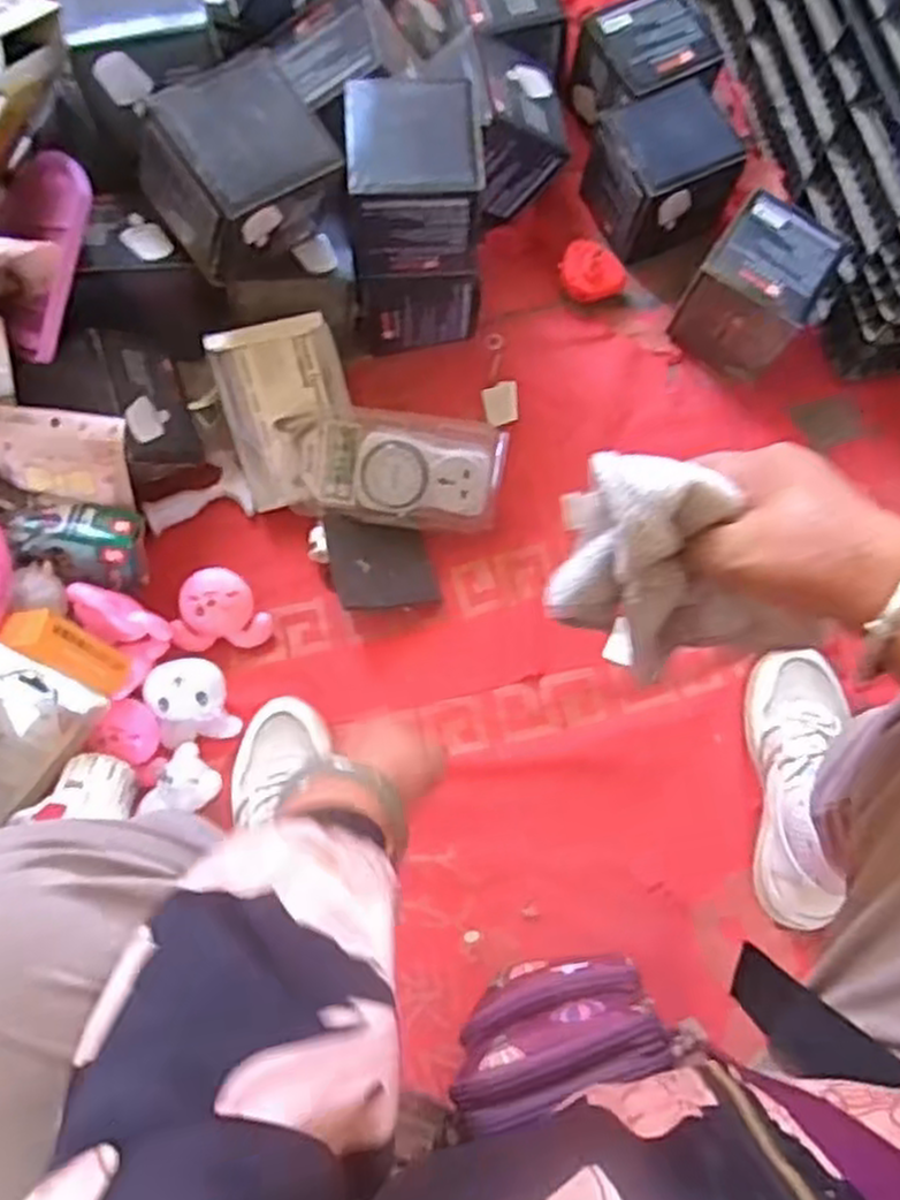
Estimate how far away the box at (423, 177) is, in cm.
77.5
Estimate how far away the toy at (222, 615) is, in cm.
80.7
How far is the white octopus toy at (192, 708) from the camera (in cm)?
78.3
